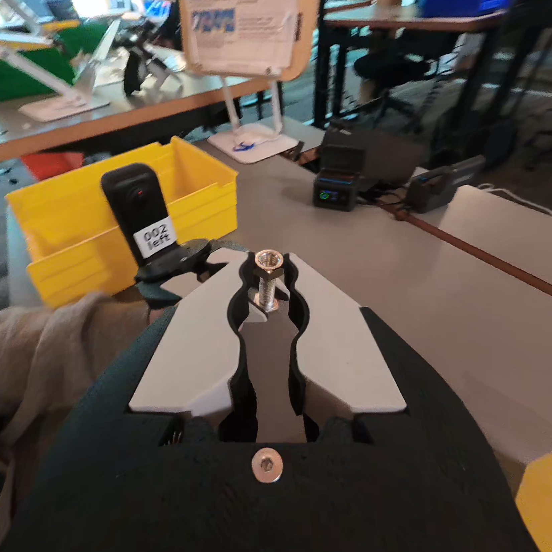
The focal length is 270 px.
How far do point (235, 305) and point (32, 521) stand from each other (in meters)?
0.068

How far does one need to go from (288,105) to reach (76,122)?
2.928 m

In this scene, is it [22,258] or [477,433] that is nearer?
[477,433]

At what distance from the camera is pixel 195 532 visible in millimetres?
41

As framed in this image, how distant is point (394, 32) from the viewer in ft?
5.381

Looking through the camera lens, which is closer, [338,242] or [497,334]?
[497,334]

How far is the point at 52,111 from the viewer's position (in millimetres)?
646

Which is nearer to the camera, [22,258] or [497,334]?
[497,334]

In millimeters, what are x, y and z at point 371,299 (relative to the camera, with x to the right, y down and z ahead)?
(124, 32, 354)

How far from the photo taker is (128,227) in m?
0.236

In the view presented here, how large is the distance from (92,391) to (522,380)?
0.369 meters

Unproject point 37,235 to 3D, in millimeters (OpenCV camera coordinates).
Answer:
(-391, -65, 432)

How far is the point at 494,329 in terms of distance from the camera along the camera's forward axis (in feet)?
1.037

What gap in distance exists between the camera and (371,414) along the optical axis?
6.3 cm

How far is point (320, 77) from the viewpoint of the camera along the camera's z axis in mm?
2039

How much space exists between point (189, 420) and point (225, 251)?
18.5 centimetres

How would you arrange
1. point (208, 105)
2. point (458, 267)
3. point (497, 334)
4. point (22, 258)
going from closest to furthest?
point (497, 334)
point (458, 267)
point (22, 258)
point (208, 105)

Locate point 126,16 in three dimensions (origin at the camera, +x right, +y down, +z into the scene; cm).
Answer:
(-191.1, -329.2, 343.1)

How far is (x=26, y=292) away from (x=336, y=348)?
1.665ft

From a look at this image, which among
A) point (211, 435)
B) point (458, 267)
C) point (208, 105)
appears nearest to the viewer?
point (211, 435)

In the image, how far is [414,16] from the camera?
1.481m

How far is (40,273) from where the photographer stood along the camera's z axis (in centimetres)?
29.4

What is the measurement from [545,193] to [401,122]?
1233 mm
